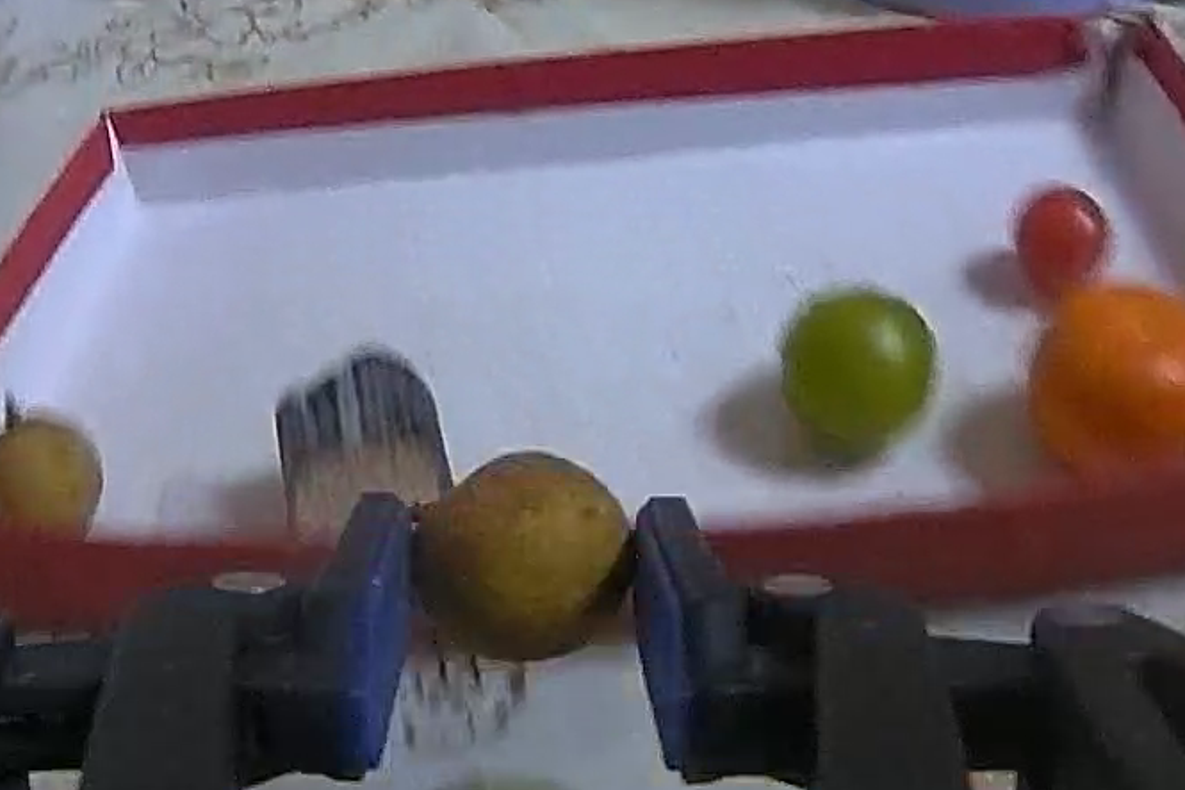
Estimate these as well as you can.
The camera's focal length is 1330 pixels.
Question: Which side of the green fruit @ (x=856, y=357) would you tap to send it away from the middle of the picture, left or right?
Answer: left

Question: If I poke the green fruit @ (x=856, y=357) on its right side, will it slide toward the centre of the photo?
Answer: yes

